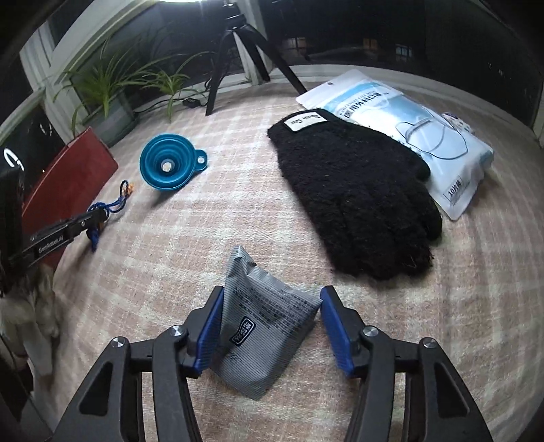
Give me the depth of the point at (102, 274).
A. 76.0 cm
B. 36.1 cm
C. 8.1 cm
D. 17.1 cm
D
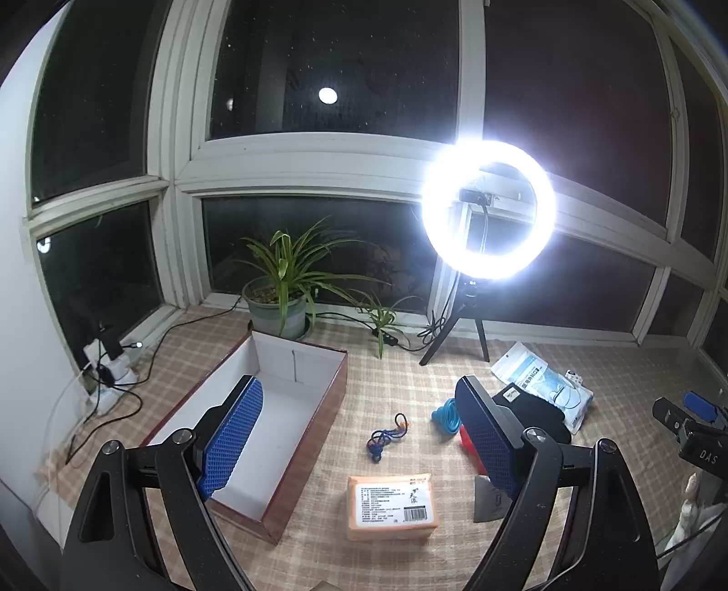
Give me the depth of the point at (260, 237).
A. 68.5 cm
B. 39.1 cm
A
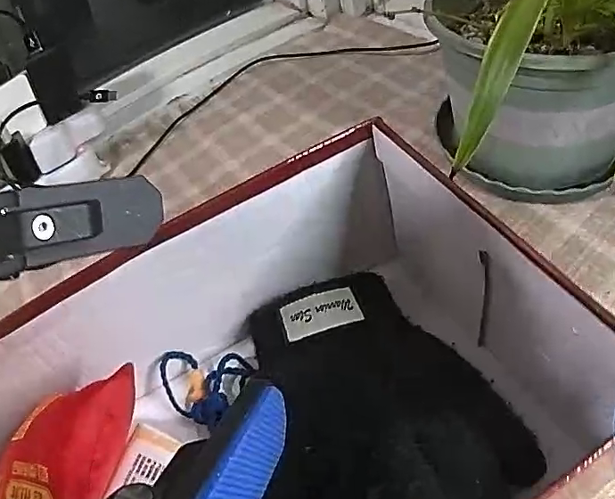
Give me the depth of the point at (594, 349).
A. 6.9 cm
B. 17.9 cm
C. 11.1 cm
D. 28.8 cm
B
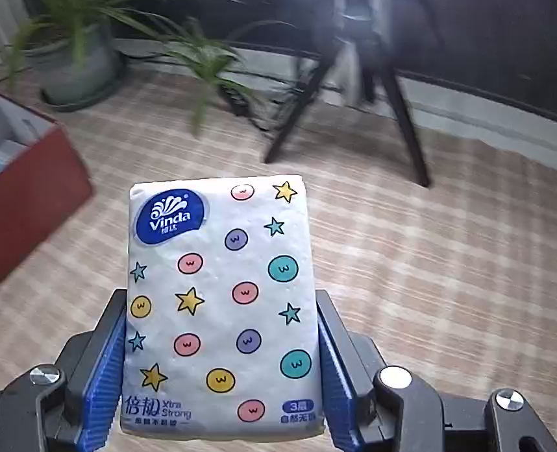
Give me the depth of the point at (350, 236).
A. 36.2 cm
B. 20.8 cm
A
